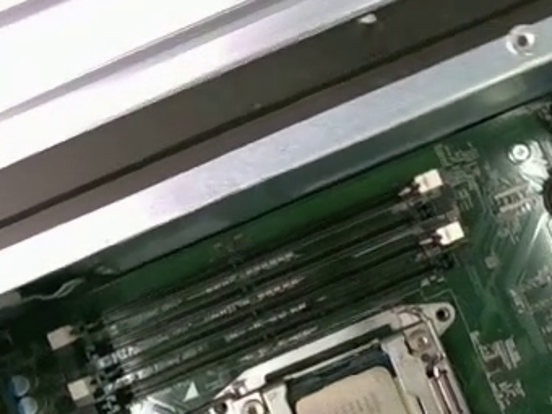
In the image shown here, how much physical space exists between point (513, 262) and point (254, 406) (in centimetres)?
11.5

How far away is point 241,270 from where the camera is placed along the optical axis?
0.825 ft

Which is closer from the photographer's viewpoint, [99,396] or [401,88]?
[401,88]

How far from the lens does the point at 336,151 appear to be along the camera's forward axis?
0.104m

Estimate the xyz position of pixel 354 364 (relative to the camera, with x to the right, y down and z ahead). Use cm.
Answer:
(3.0, 6.1, 24.3)

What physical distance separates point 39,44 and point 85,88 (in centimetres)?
2.7

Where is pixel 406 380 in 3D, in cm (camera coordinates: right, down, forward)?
(4.9, 6.6, 23.7)

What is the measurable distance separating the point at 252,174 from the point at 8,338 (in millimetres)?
194

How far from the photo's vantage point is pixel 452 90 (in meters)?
0.102

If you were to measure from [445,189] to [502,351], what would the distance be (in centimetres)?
6.7

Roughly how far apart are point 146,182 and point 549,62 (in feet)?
0.222

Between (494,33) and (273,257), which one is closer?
(494,33)

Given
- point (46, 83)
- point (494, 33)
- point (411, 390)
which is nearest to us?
point (494, 33)

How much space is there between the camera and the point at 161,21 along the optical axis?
28.9cm

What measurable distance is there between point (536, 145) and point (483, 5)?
0.162 metres

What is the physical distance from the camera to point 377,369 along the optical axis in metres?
0.237

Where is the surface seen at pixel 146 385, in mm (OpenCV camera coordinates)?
(-50, 70, 251)

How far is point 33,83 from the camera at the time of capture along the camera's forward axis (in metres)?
0.292

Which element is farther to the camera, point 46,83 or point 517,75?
point 46,83

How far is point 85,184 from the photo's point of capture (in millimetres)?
106

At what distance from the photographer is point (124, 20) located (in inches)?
11.42

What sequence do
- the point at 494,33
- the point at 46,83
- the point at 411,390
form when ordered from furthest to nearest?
the point at 46,83 → the point at 411,390 → the point at 494,33

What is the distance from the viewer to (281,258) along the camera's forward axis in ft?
0.822
